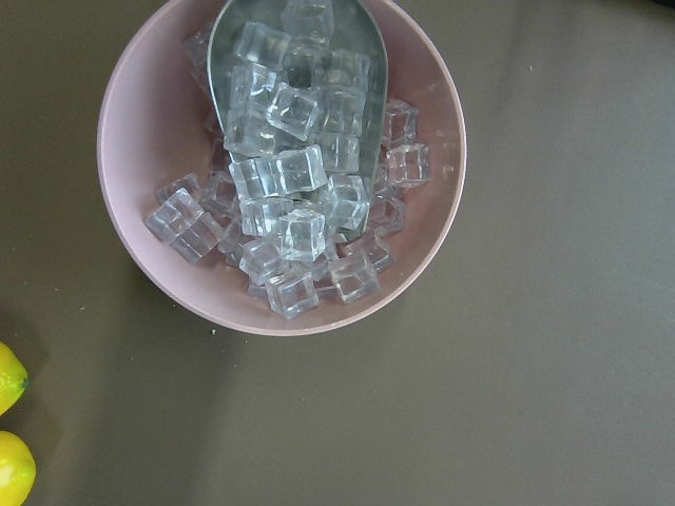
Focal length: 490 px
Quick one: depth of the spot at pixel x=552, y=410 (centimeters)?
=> 37.4 centimeters
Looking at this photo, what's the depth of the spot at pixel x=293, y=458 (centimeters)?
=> 37.3 centimeters
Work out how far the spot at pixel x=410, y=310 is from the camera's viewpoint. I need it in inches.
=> 14.5 inches
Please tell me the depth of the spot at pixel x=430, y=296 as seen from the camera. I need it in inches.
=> 14.5 inches
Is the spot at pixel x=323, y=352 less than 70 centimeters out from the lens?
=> yes
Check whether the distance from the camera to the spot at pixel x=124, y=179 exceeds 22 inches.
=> no
